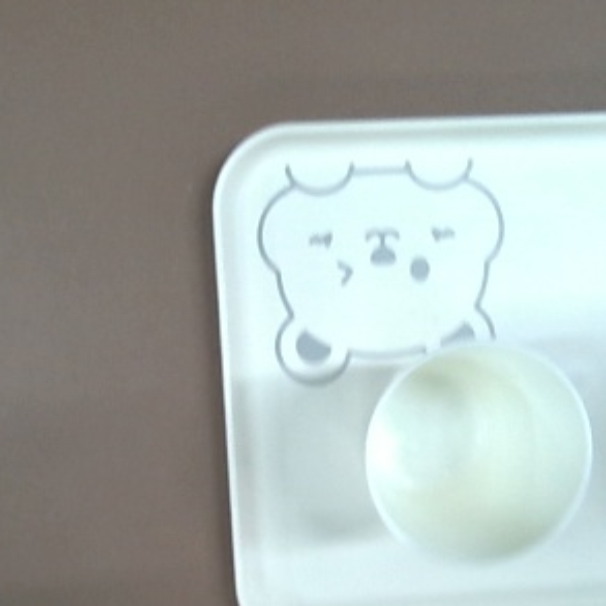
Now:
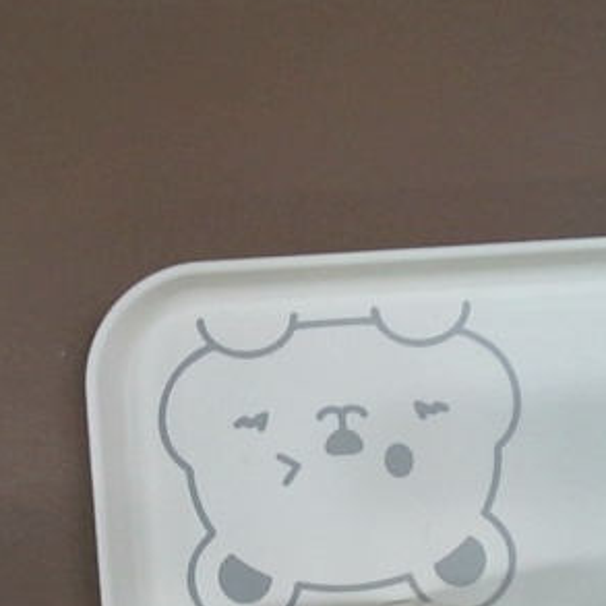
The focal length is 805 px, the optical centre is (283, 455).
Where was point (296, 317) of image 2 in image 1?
[353, 166]
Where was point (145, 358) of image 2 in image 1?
[249, 192]
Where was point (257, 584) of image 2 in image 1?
[322, 351]
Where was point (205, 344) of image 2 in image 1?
[290, 184]
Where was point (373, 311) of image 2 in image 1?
[406, 163]
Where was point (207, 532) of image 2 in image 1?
[289, 315]
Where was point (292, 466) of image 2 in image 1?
[347, 271]
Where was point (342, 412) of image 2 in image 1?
[382, 235]
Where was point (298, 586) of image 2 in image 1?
[349, 353]
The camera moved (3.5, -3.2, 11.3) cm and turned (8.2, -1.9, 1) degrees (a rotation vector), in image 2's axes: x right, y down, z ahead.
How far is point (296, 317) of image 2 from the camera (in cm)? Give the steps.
Match in image 1: (353, 166)
Lens distortion: small
Corrected for the turn = (353, 166) rotated by (-8.2, 1.9, -1) degrees = (373, 288)
Parallax in x = 373 - 296 = 77 px
Pixels from centre = 373 - 283 = 90 px
Depth = (focal length × move right - pixels from centre × move ahead) / parallax = (805 × 3.5 - 90 × 11.3) / 77 = (2817.5 - 1017) / 77 = 1800.5 / 77 = 23.4 cm
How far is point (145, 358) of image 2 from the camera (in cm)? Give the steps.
Match in image 1: (249, 192)
Lens distortion: small
Corrected for the turn = (249, 192) rotated by (-8.2, 1.9, -1) degrees = (273, 315)
Parallax in x = 273 - 145 = 128 px
Pixels from centre = 273 - 283 = -10 px
Depth = (focal length × move right - pixels from centre × move ahead) / parallax = (805 × 3.5 - (-10) × 11.3) / 128 = (2817.5 - (-113)) / 128 = 2930.5 / 128 = 22.9 cm
